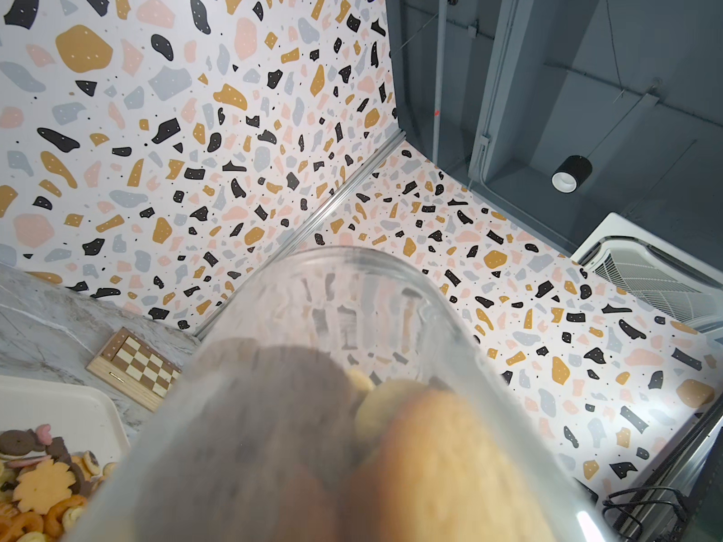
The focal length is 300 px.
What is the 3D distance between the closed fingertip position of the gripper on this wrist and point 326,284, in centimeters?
5.8

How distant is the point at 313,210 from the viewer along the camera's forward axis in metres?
1.00

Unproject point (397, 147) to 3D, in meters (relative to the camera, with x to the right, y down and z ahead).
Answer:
(0.122, -0.402, 1.091)

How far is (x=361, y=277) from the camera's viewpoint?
0.13 meters

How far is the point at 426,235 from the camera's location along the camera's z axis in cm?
95.2

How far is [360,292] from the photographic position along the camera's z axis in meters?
0.12

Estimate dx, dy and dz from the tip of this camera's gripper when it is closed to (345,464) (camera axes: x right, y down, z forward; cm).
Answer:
(0.2, -2.1, -4.0)

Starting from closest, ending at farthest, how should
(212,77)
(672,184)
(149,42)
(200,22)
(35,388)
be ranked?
(35,388) < (149,42) < (200,22) < (212,77) < (672,184)

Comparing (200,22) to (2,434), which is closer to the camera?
(2,434)

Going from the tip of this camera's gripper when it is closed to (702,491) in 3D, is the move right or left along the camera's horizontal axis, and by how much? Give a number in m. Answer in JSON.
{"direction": "right", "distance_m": 0.554}

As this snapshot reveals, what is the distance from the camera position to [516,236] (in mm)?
912

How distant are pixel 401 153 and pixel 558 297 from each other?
0.64 meters

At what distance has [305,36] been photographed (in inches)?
26.14

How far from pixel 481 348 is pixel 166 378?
724mm

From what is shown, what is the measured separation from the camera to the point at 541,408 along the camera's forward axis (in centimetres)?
73.3

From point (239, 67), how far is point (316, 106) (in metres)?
0.22

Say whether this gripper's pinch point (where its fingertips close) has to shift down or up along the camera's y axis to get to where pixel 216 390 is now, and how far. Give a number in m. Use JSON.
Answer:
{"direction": "up", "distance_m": 0.027}

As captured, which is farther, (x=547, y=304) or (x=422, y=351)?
(x=547, y=304)

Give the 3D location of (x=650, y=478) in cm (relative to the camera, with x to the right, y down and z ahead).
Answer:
(58.9, 39.7, 63.5)

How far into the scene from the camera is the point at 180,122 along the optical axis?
58.1 cm

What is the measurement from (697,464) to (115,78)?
1.23 metres

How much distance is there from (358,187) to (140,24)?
2.226ft

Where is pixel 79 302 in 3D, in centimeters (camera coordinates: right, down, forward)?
(-53.0, 5.5, 54.0)

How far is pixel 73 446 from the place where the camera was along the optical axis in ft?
1.10

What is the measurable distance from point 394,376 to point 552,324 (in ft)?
2.84

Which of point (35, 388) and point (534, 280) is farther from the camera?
point (534, 280)

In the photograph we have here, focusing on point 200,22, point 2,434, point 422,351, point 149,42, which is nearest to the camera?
point 422,351
